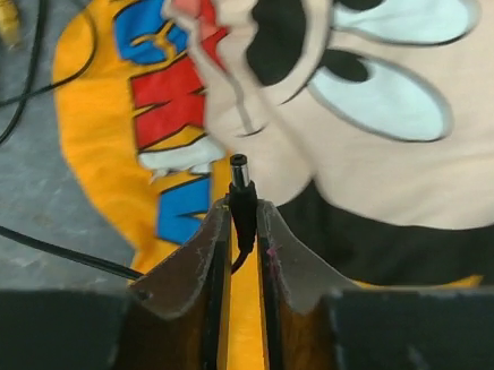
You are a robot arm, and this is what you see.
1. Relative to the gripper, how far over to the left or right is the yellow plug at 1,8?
160mm to the left
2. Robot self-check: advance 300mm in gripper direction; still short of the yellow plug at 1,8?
no
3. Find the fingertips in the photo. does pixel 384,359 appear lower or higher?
lower
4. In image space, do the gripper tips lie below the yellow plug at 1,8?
yes
